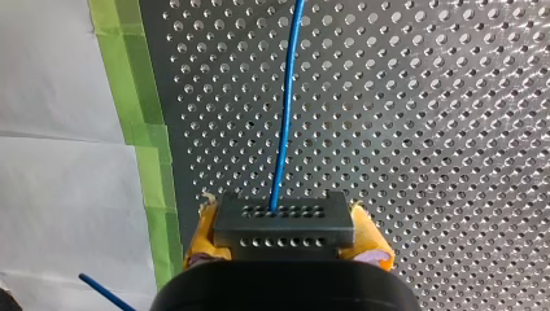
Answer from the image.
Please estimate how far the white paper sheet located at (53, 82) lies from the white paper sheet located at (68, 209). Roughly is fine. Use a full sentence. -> Between the white paper sheet located at (53, 82) and the white paper sheet located at (68, 209), the distance is 17 cm.
